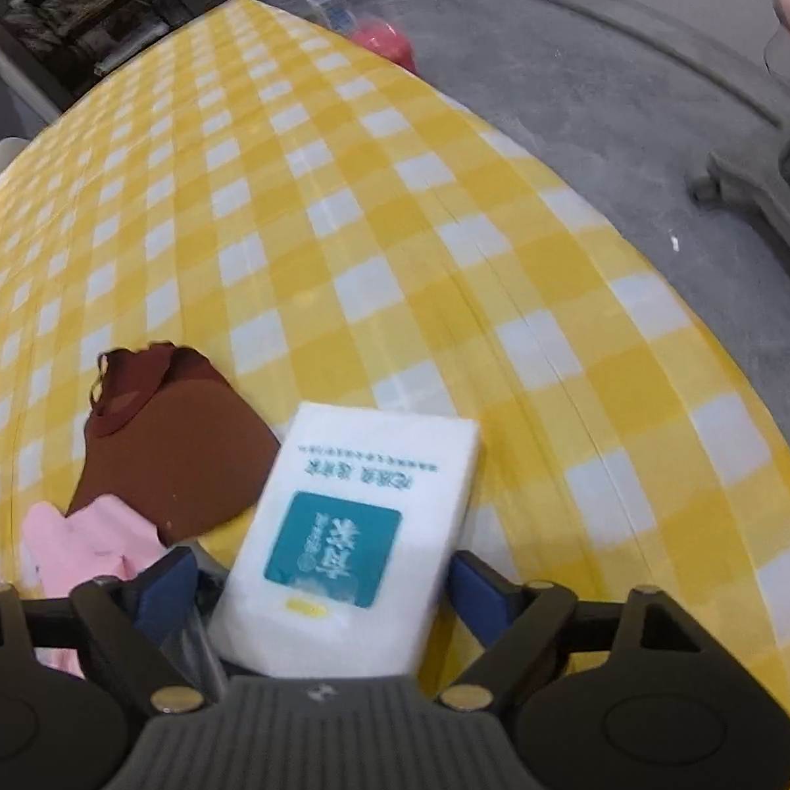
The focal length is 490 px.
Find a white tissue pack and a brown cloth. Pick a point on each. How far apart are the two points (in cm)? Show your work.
White tissue pack: pixel (336, 580), depth ≈ 12.9 cm
Brown cloth: pixel (175, 444), depth ≈ 22.0 cm
Offset in the image plane ≈ 8.0 cm
Depth offset = 22.0 - 12.9 = 9.1 cm
Straight-line distance = sqrt(offset in the image plane^2 + depth offset^2) = sqrt(8.0^2 + 9.1^2) = 12.1 cm
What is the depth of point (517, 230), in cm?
19.6
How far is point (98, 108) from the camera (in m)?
0.52
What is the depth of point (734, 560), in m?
0.12
